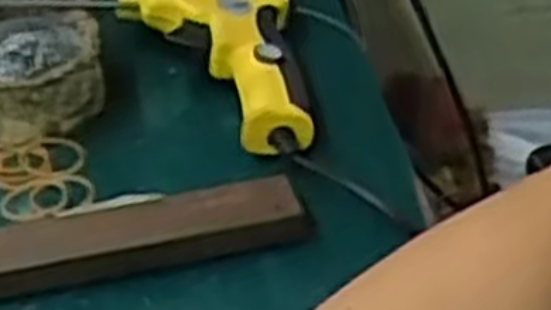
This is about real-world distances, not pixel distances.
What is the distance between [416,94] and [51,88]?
23.77 inches

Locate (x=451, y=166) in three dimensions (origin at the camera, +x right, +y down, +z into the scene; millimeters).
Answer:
(159, 11, 1039)

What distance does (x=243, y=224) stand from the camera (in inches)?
18.85

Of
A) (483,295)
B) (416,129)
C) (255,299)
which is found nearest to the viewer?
(483,295)

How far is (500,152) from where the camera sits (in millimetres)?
1149

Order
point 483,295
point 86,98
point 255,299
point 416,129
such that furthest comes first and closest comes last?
point 416,129 > point 86,98 > point 255,299 > point 483,295

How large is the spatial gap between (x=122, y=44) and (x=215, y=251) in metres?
0.196

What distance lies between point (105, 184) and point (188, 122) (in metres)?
0.068

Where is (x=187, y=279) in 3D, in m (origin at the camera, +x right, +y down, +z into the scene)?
(-0.037, 0.052, 0.476)

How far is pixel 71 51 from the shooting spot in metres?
0.601

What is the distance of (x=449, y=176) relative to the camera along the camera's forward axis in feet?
3.392

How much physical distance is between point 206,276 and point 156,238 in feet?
0.090

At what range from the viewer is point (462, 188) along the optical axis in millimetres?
1018

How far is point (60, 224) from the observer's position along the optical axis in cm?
48.5

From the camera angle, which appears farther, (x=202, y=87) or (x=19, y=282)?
(x=202, y=87)

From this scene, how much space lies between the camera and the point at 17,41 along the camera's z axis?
584 millimetres

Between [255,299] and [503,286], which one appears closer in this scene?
[503,286]

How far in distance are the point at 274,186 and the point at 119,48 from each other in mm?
181

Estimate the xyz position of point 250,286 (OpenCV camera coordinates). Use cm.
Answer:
(-1.0, 5.4, 46.6)

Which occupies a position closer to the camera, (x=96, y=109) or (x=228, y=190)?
(x=228, y=190)

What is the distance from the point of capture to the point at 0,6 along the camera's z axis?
1.946 ft

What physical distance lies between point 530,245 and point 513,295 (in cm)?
2.1

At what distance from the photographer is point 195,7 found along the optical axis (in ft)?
1.956
